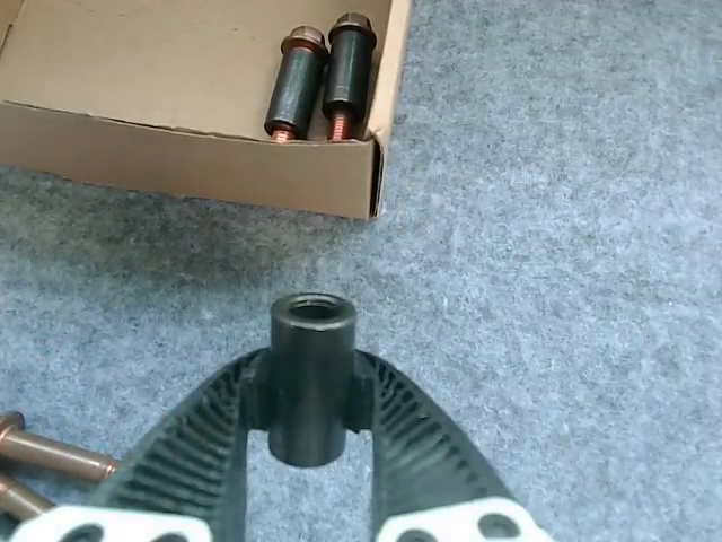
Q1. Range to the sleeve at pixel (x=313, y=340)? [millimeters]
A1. Approximately 106 mm.

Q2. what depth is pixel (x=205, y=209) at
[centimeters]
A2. Approximately 21.5 cm.

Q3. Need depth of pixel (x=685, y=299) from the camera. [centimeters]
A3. Approximately 19.9 cm.

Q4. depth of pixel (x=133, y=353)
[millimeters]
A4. Approximately 199 mm.

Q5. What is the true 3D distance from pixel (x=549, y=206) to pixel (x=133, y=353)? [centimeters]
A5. Approximately 17.7 cm.

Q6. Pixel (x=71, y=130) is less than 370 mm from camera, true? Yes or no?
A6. Yes.

